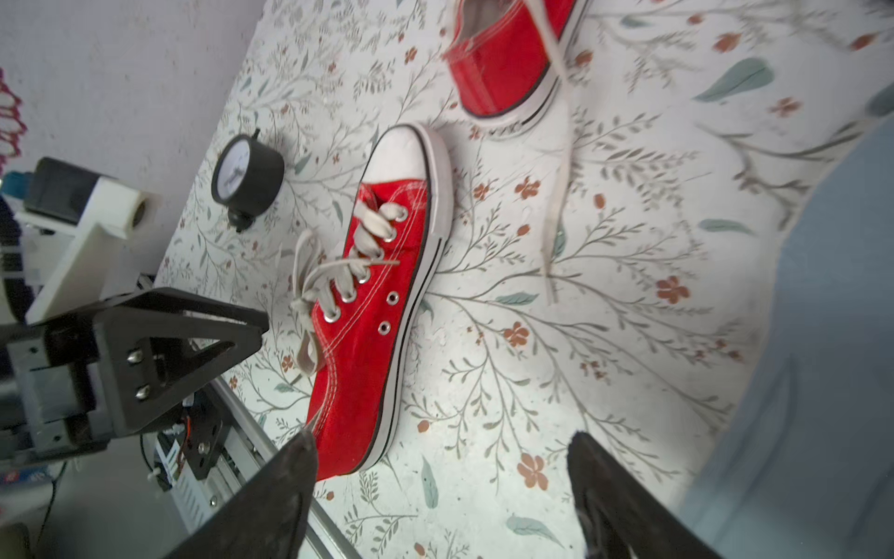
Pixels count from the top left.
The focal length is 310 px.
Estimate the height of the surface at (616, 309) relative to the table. 0.0 centimetres.
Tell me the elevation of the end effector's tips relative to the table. 11.3 centimetres.
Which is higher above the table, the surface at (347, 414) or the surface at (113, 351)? The surface at (113, 351).
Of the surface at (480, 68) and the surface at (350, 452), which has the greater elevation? The surface at (480, 68).
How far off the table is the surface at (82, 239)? 16.2 centimetres.
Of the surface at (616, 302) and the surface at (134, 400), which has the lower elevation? The surface at (616, 302).
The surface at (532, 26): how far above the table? 4.7 centimetres.
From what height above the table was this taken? 20.5 centimetres.
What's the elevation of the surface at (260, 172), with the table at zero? 2.8 centimetres.
